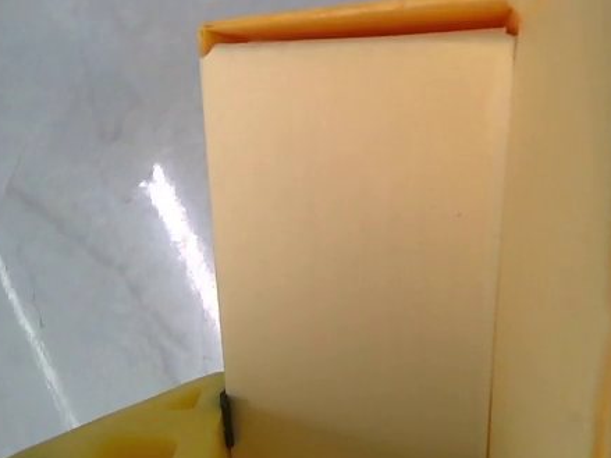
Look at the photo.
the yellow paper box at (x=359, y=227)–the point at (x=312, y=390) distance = 0.025 m
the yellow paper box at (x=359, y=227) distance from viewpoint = 0.070 m
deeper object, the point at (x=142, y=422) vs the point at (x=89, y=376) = The point at (x=89, y=376)
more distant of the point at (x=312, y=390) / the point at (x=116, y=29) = The point at (x=116, y=29)
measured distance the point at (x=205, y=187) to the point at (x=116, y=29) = 0.074 m
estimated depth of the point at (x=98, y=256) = 0.230 m
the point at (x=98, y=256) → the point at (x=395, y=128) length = 0.191 m
